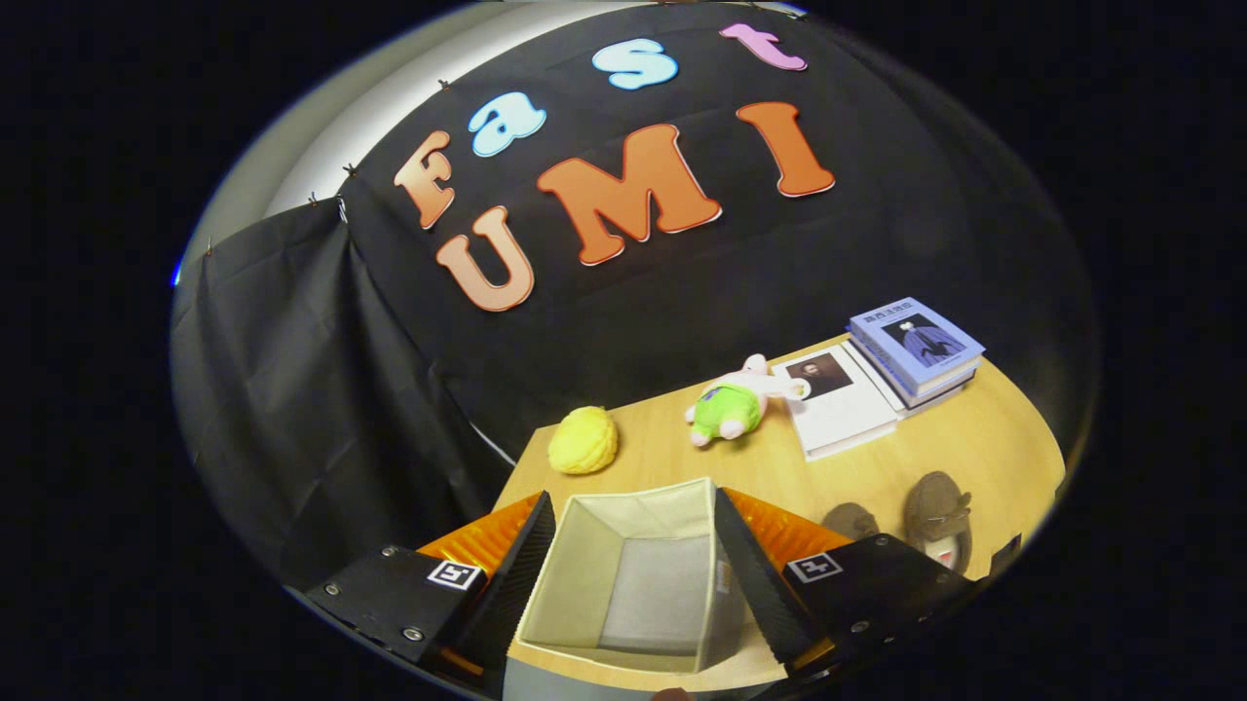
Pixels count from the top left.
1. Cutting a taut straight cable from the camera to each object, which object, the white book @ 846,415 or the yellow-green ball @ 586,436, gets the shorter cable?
The white book.
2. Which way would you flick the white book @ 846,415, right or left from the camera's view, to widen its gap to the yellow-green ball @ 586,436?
Right.
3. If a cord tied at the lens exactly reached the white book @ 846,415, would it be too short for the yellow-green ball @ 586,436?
Yes.
